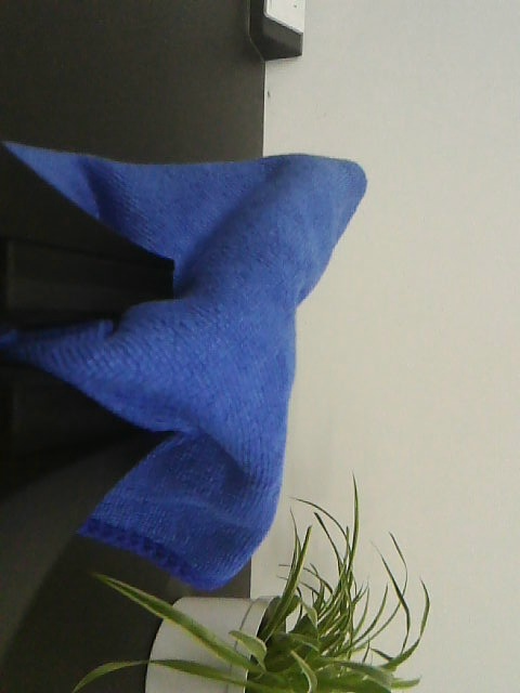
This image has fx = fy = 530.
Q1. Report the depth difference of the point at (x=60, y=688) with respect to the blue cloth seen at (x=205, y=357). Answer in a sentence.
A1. The point at (x=60, y=688) is farther from the camera than the blue cloth seen at (x=205, y=357) by 14.3 inches.

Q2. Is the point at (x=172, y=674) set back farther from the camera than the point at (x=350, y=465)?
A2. No.

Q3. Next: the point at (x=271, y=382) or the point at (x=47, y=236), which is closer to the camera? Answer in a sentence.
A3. In the depth comparison of the point at (x=271, y=382) and the point at (x=47, y=236), the closer one is the point at (x=47, y=236).

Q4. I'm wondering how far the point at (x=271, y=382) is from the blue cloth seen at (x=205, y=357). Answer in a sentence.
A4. The point at (x=271, y=382) lies at a distance from the blue cloth seen at (x=205, y=357) of about 0.8 inches.

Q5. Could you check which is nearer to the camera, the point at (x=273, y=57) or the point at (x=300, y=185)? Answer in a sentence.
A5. Checking the point at (x=273, y=57) against the point at (x=300, y=185), the one with less depth is the point at (x=300, y=185).

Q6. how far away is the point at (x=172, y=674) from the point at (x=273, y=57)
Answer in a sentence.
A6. The vector from the point at (x=273, y=57) to the point at (x=172, y=674) has a length of 37.8 inches.

